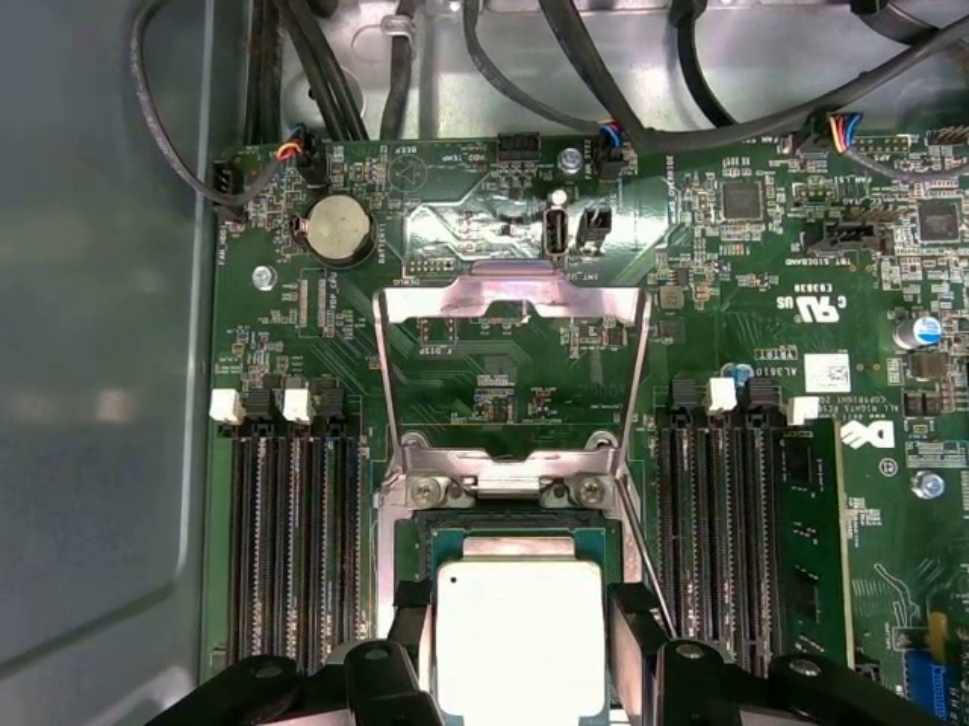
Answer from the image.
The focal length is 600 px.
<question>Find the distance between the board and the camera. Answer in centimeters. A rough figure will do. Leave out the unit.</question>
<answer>18</answer>
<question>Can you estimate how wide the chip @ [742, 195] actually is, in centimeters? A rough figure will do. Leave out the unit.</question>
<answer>1</answer>
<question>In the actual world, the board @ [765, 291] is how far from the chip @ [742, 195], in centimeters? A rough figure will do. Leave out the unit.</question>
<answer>3</answer>
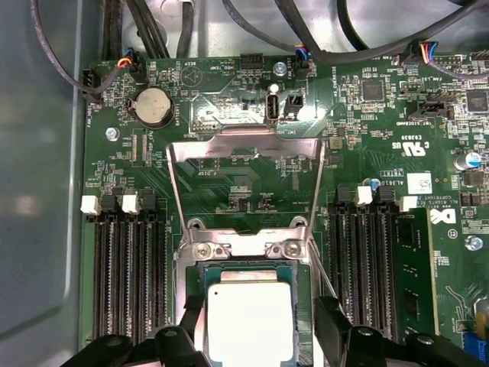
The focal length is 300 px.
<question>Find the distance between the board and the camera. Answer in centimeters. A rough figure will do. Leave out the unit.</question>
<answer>17</answer>
